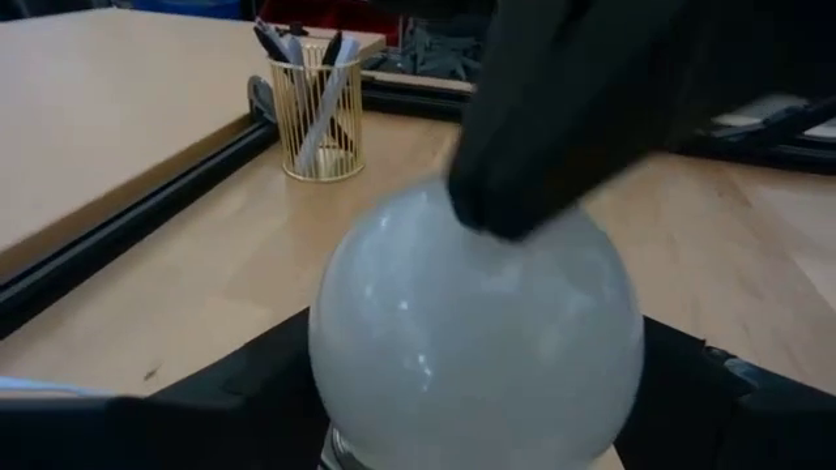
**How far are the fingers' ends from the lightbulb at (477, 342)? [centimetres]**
4.9 cm

